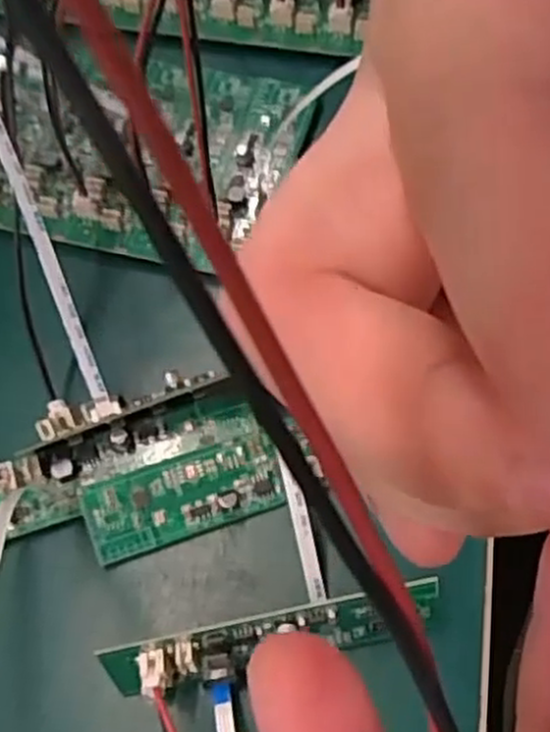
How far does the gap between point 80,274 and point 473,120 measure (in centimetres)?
21.2

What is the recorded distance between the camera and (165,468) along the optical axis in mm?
218

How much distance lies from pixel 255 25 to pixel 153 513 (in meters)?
0.19

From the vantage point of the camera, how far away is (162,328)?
0.821ft

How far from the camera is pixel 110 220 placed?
0.864ft

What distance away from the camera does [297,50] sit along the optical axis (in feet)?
0.99

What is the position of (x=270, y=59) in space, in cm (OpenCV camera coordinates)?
(-0.1, -11.1, 30.1)

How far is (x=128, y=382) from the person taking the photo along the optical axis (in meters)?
0.25

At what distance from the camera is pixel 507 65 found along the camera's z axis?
0.07 m

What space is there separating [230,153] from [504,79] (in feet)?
0.70

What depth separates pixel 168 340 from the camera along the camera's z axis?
24.6cm

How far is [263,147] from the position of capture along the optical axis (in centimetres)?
27.7

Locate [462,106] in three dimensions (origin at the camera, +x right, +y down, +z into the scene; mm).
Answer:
(17, -23, 72)

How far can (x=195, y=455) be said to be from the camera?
0.22 meters

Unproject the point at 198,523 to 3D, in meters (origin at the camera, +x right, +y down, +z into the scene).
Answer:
(-0.021, 0.044, 0.214)
